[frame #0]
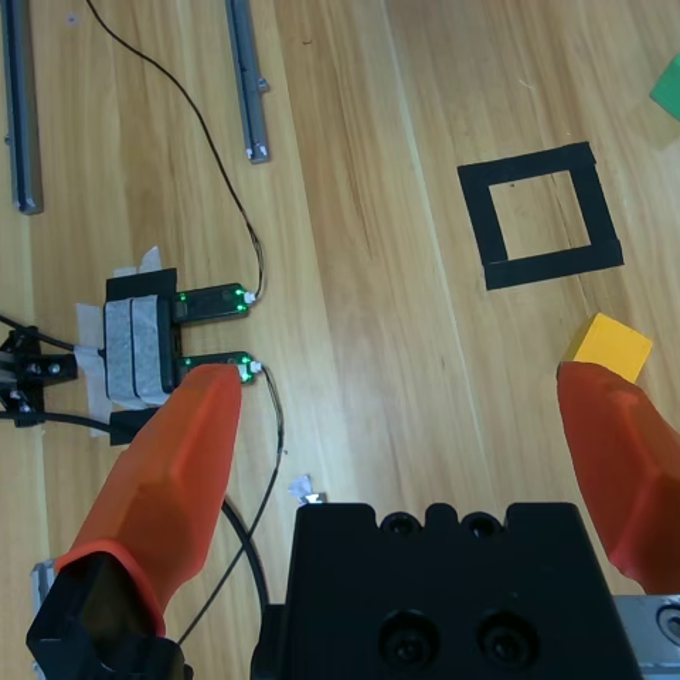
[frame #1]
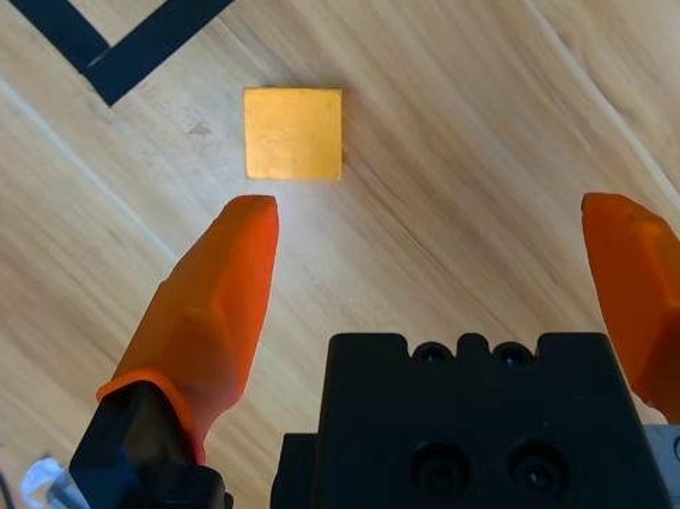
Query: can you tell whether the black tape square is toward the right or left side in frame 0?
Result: Right.
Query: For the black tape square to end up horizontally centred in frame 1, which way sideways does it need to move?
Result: Right.
